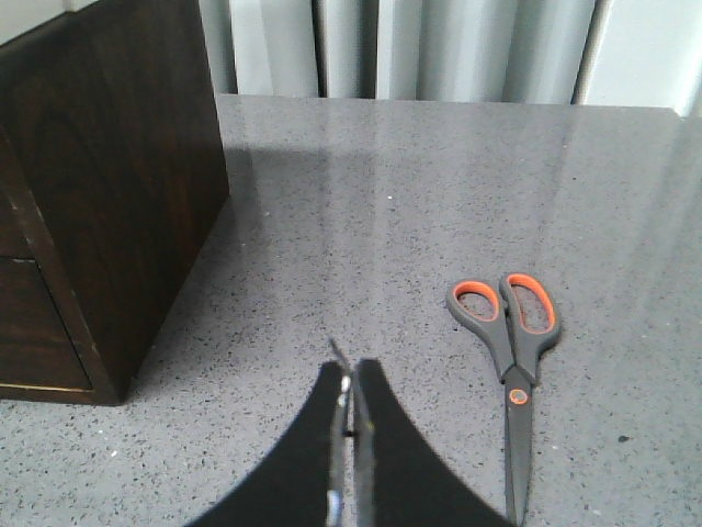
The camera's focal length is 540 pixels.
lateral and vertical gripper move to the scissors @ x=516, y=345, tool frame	right by 109 millimetres and down by 113 millimetres
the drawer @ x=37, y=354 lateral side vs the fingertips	left
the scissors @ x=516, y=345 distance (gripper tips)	266 millimetres
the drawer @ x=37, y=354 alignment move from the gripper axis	left by 175 millimetres and down by 88 millimetres
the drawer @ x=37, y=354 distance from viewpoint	301 millimetres
